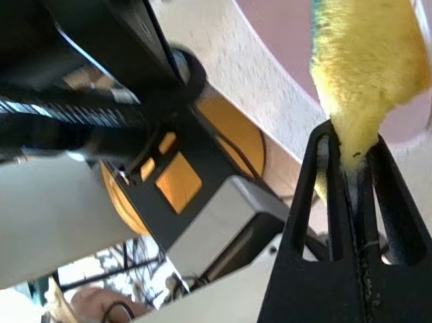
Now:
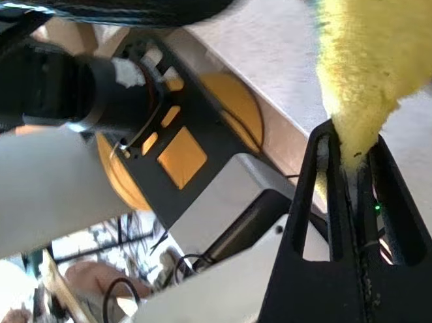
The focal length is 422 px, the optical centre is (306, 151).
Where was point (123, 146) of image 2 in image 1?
[121, 172]
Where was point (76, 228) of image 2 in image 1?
[82, 254]
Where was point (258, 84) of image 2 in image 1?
[247, 110]
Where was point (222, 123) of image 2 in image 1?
[216, 148]
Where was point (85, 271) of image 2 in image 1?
[91, 298]
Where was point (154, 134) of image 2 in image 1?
[150, 160]
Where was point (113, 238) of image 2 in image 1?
[119, 264]
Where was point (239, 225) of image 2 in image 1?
[235, 247]
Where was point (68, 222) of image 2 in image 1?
[74, 248]
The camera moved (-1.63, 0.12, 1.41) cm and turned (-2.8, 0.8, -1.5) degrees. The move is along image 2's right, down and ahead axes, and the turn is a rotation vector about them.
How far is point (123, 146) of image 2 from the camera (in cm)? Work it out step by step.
Same point in image 1: (121, 172)
Lens distortion: small
Corrected for the turn = (121, 172) rotated by (2.8, -0.8, 1.5) degrees = (114, 146)
Shift in x = 114 - 123 = -9 px, too small to triangulate
Depth by eye: about 51.1 cm
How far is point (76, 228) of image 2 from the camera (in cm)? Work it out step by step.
Same point in image 1: (82, 254)
Lens distortion: small
Corrected for the turn = (82, 254) rotated by (2.8, -0.8, 1.5) degrees = (74, 227)
Shift in x = 74 - 76 = -2 px, too small to triangulate
Depth by eye: about 150.7 cm
